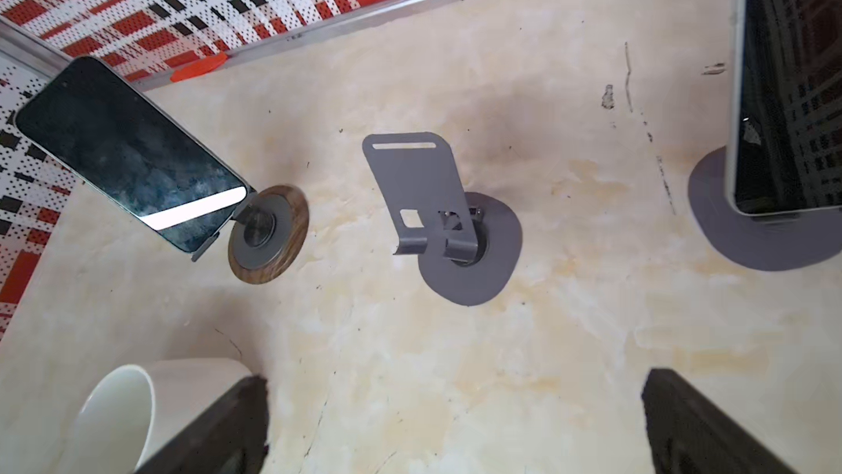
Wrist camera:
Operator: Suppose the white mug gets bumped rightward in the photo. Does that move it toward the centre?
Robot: yes
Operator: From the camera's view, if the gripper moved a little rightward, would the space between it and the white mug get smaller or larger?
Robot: larger
